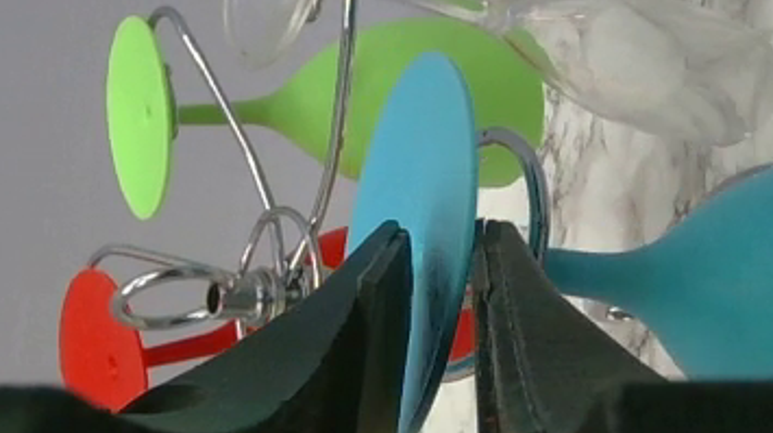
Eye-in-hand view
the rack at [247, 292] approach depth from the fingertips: 4.4 centimetres
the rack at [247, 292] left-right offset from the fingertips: 6.2 centimetres left
